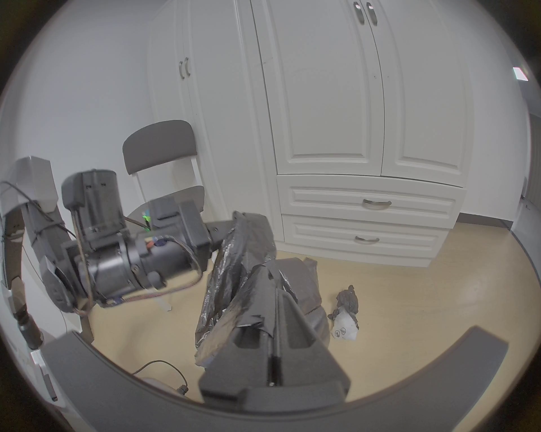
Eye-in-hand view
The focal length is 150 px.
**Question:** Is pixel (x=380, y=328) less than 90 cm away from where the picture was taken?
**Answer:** Yes

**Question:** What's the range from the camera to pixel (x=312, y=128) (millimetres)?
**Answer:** 453 mm

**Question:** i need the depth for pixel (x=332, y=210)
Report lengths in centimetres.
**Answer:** 57.0 cm

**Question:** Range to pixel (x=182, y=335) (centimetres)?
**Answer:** 43.8 cm

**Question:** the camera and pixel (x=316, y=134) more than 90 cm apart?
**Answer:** No

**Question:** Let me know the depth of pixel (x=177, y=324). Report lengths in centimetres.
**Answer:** 48.0 cm

